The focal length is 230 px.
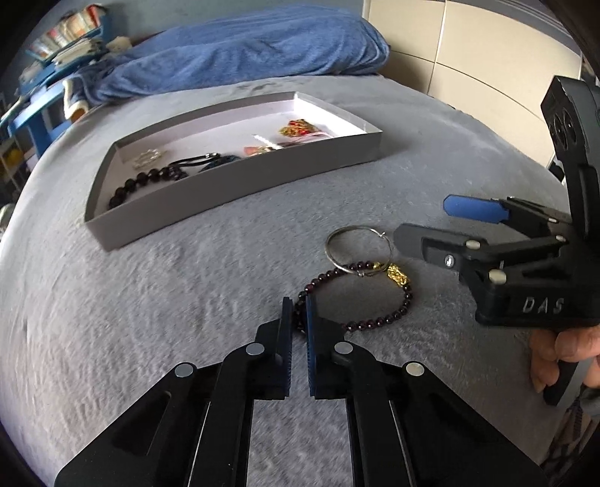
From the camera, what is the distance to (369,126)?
0.224m

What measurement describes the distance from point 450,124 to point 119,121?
0.825 m

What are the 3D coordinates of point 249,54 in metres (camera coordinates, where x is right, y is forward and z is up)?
(-0.184, 0.613, 0.714)

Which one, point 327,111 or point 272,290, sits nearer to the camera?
point 272,290

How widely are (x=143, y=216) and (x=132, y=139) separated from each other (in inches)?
7.32

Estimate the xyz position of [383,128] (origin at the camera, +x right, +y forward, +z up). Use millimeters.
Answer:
(134, 320, 193)

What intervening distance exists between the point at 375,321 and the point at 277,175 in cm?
13.5

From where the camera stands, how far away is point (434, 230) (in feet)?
0.328

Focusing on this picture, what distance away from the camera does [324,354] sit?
0.253 ft

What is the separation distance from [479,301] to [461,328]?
0.245 ft

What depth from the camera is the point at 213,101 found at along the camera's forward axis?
1.308 ft

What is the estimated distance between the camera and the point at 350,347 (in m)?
0.077

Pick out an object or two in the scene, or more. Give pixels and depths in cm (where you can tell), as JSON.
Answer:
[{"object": "silver ring", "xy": [327, 245]}, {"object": "dark red bead bracelet", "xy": [375, 321]}, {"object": "gold charm", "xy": [397, 275], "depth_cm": 13.8}, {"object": "grey tray", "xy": [233, 187], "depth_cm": 17.0}, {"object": "blue blanket", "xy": [244, 49]}]

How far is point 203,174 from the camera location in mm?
146

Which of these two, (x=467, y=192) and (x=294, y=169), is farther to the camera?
(x=467, y=192)

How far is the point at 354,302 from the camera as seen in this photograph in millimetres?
128

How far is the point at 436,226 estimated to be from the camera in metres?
0.176

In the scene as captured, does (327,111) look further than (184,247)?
Yes
